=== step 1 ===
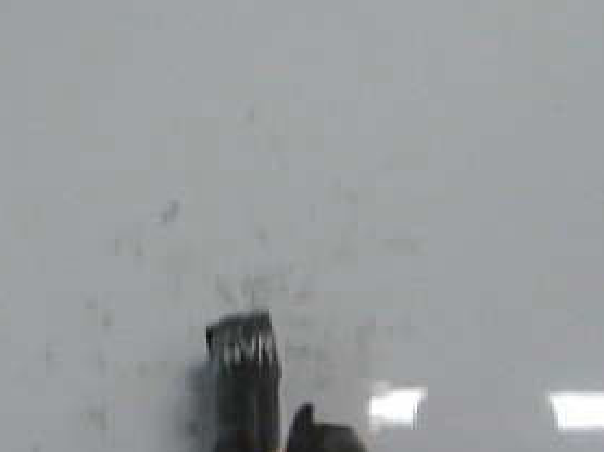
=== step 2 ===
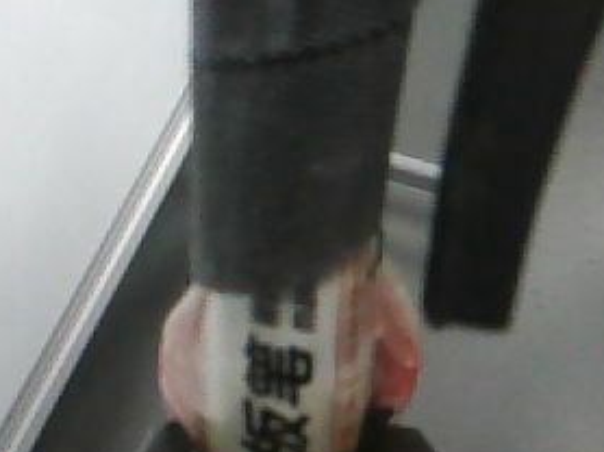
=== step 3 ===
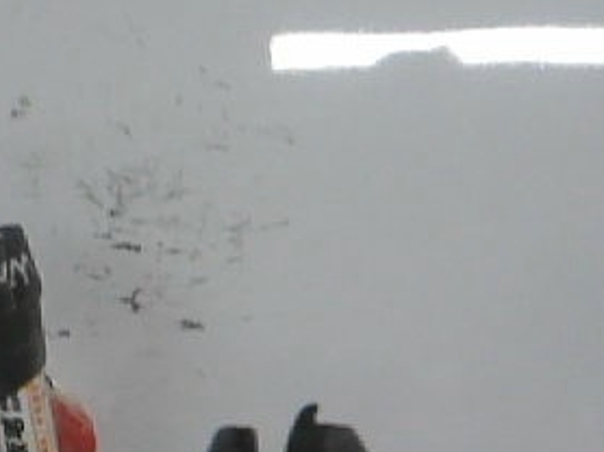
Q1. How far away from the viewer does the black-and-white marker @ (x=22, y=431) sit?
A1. 11.8 in

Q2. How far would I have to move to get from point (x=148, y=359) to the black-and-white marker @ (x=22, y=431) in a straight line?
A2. 1.8 in

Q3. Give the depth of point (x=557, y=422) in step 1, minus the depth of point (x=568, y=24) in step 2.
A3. 9.8 in

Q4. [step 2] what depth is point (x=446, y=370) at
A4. 48.9 in

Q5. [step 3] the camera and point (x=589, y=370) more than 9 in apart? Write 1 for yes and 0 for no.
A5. 1

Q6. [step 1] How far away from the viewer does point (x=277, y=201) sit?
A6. 13.7 in

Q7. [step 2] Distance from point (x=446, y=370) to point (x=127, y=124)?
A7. 33.1 in

